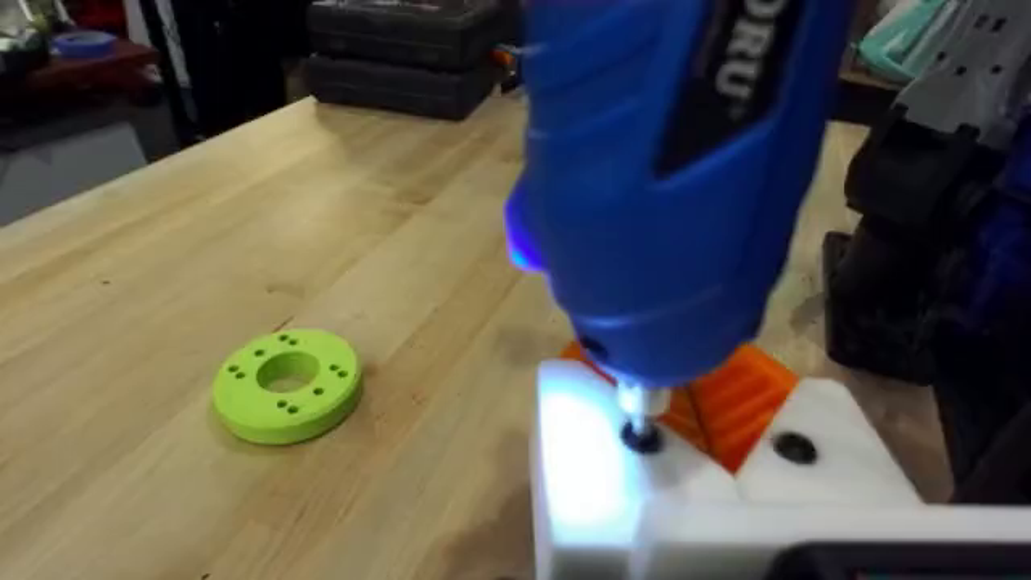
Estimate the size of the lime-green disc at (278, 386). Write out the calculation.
Real size ≈ 8.7 cm
Endpoints: (215, 386), (360, 386)
Apparent size = 360 − 215 = 145 px
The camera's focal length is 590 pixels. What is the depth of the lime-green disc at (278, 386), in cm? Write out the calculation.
Depth = focal length × real size / apparent size = 590 × 8.7 / 145 = 35.4 cm
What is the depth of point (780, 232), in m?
0.115
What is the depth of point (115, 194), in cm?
59.2
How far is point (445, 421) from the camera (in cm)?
37.0
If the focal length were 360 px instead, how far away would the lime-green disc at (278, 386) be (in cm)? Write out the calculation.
Depth = focal length × real size / apparent size = 360 × 8.7 / 145 = 21.6 cm
